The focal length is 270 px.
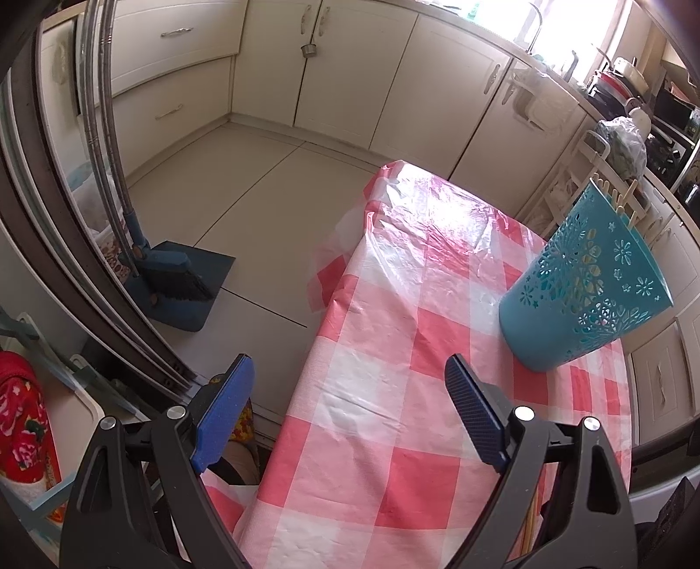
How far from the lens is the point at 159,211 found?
73.1 centimetres

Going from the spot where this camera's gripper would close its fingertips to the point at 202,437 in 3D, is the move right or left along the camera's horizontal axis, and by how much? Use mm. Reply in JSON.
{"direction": "left", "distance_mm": 43}

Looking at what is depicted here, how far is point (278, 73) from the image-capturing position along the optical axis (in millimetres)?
872

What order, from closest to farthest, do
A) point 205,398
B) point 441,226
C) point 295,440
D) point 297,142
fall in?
point 205,398, point 295,440, point 441,226, point 297,142

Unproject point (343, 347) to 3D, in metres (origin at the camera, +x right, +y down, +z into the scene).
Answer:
(-0.003, 0.043, 0.178)

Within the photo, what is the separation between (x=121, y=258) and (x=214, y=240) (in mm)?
372

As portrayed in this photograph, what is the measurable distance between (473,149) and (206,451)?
1.172 m

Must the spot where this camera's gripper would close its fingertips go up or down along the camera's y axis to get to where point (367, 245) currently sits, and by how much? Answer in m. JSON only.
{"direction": "up", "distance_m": 0.069}

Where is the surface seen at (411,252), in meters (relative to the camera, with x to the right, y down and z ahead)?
(0.060, -0.030, 0.249)

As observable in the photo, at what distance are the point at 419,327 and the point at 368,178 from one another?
3.286 ft

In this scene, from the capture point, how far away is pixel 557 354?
0.590 ft

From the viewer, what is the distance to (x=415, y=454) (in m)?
0.147

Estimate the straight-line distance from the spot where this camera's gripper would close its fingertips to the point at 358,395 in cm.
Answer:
4.8

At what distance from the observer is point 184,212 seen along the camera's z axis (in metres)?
0.752

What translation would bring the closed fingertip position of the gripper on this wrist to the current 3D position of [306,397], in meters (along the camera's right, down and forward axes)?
(-0.025, 0.034, 0.021)

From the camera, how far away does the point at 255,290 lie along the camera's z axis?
2.211 ft

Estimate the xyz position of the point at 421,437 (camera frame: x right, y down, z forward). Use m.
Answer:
(0.049, 0.102, 0.155)

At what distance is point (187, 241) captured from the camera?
2.292 feet

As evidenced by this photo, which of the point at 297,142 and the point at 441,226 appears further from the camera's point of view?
the point at 297,142

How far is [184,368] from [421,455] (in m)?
0.485

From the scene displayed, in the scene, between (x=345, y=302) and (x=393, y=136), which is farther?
(x=393, y=136)

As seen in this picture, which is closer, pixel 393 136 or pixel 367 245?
pixel 367 245

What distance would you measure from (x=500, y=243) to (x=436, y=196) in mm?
105

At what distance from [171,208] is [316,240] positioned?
1.717ft

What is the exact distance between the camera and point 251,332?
24.00 inches

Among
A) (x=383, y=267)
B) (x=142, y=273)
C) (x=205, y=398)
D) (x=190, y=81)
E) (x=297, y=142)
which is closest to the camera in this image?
(x=205, y=398)

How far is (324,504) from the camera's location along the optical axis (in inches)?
4.56
